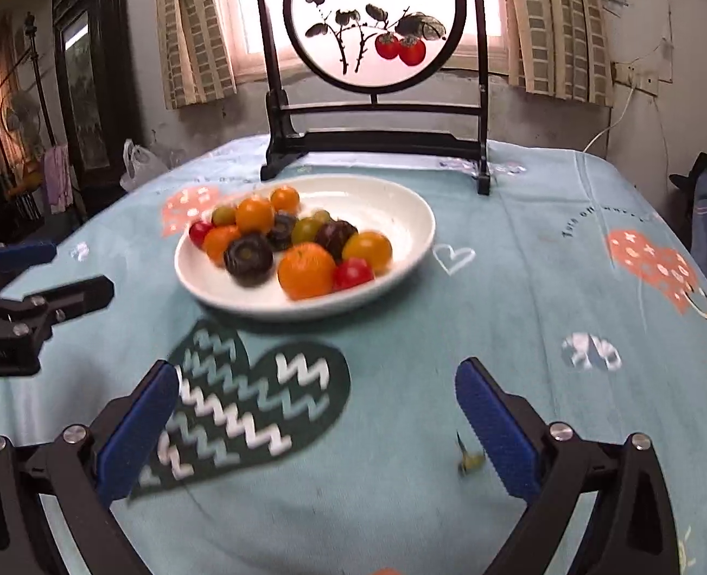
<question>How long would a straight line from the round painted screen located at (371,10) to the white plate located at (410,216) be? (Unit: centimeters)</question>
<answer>approx. 33.0 cm</answer>
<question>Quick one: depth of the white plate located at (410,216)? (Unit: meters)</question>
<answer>approx. 0.340 m</answer>
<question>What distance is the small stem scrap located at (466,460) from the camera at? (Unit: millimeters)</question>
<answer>approx. 158 mm</answer>
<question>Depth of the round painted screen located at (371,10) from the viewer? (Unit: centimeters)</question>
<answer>approx. 36.4 cm</answer>
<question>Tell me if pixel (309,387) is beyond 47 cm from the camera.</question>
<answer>no</answer>
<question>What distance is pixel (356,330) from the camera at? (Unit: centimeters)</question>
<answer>approx. 24.7 cm</answer>
